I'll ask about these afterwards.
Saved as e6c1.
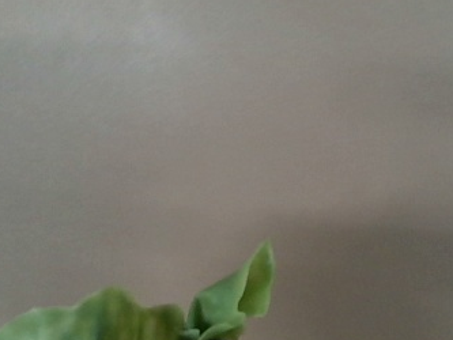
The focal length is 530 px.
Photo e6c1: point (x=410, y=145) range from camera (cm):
28.1
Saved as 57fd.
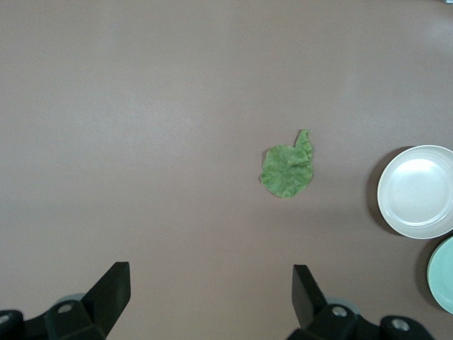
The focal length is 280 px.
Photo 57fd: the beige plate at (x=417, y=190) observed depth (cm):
58.3
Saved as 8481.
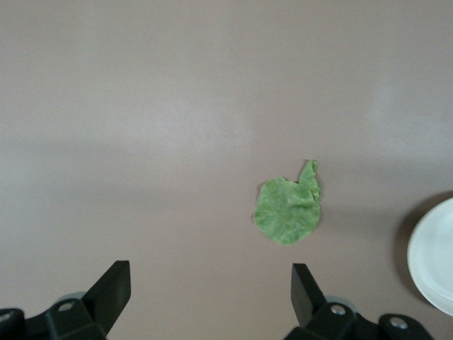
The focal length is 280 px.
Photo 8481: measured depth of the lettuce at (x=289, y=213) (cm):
46.4
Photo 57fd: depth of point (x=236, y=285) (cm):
61.8
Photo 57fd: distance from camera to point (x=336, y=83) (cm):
58.0
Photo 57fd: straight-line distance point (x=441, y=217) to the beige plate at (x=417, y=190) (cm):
7.9
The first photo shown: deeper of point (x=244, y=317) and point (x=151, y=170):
point (x=151, y=170)
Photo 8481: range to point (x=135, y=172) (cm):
51.3
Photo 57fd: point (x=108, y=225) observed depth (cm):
61.4
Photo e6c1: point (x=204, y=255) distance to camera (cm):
31.4
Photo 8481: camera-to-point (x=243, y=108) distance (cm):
46.8
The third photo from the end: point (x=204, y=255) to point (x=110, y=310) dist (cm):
16.7
